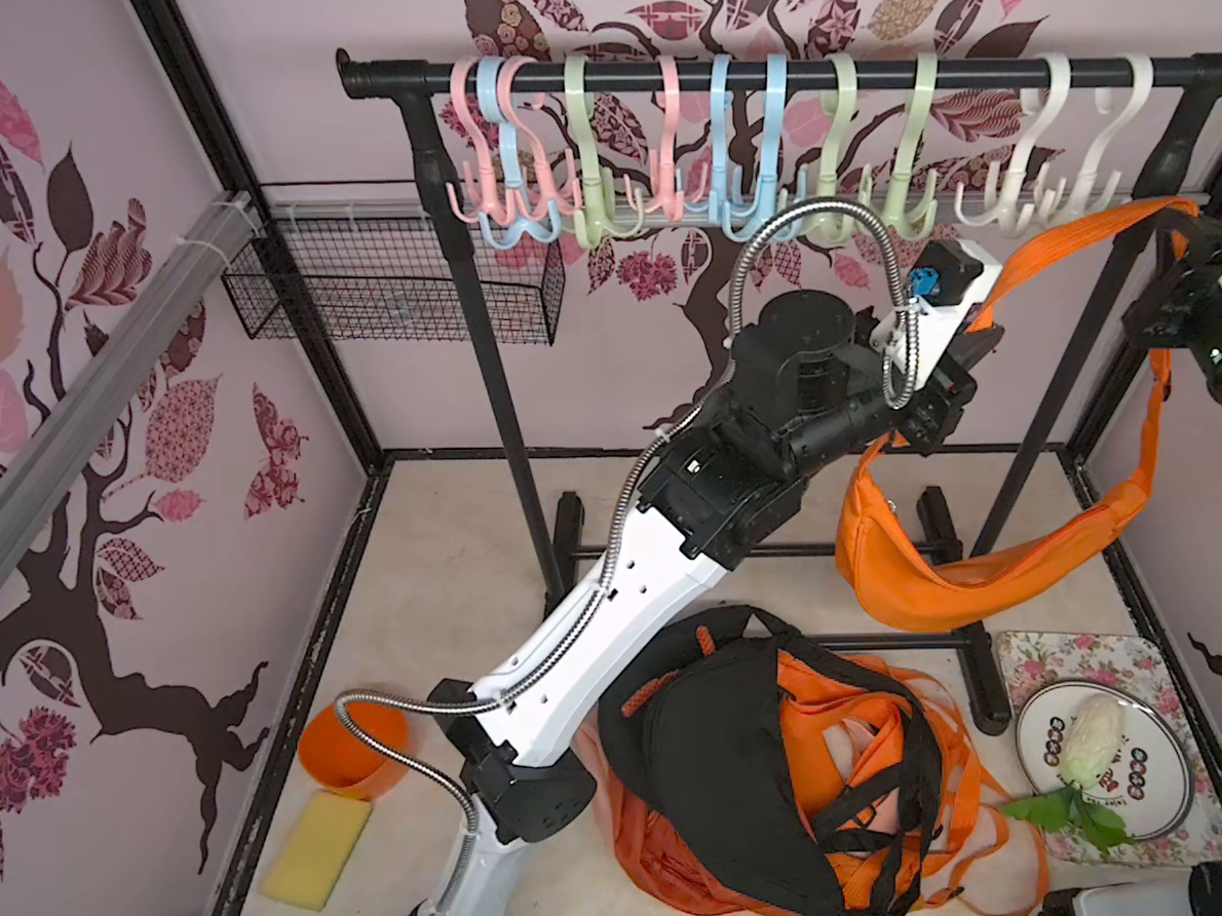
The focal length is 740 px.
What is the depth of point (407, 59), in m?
0.518
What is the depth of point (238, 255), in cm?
86.2
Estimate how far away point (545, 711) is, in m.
0.463
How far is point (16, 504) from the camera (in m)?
0.580
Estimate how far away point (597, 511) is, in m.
1.161
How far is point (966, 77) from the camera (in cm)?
52.0
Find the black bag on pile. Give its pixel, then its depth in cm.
(795, 770), 86.5 cm
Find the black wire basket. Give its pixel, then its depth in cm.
(364, 284), 123.5 cm
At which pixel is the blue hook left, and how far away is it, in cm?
(489, 74), 51.1 cm
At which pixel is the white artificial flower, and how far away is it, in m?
(1092, 741), 0.866 m
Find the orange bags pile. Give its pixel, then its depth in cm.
(738, 774), 77.4 cm
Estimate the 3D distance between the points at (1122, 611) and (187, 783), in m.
1.193
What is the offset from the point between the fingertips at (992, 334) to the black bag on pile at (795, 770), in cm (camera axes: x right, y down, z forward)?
-11.1, 43.1, 30.1
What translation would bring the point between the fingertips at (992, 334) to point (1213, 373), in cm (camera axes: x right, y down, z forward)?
9.4, 5.1, -10.7
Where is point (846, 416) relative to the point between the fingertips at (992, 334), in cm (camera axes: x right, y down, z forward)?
-12.4, 7.2, -7.0
